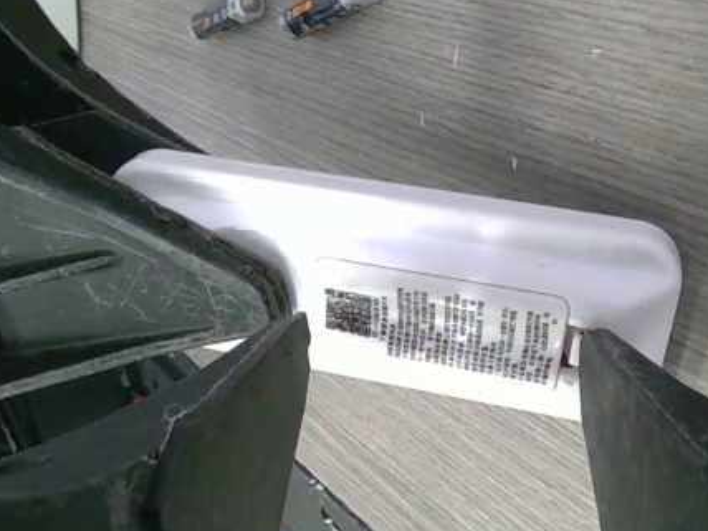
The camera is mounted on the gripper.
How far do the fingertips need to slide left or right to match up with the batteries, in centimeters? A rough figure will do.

3 centimeters left.

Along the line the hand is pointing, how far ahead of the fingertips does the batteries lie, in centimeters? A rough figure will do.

10 centimeters.

